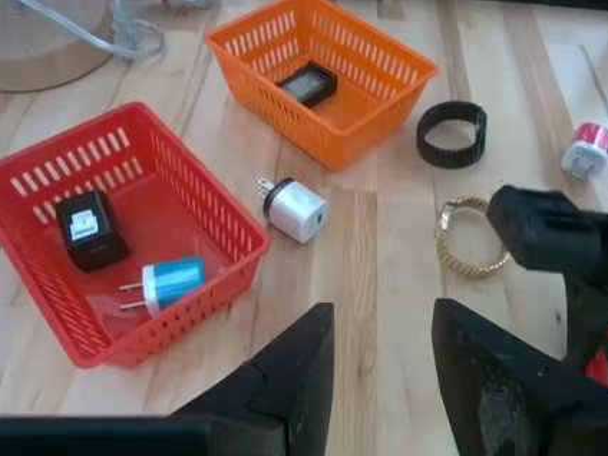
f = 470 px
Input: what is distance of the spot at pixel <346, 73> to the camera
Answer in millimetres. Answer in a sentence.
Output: The z-distance from the camera to the spot at pixel <346, 73> is 416 mm.
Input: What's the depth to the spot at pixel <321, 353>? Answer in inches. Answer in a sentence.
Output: The camera is separated from the spot at pixel <321, 353> by 3.1 in.
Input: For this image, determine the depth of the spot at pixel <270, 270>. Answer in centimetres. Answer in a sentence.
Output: Relative to the camera, the spot at pixel <270, 270> sits at a depth of 31.5 cm.
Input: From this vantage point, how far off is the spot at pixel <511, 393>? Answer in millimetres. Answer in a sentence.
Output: The spot at pixel <511, 393> sits 65 mm from the camera.
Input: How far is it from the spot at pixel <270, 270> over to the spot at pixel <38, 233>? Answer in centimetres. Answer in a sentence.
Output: The segment joining the spot at pixel <270, 270> and the spot at pixel <38, 233> has a length of 15.6 cm.
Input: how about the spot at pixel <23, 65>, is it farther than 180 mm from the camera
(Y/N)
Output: Y
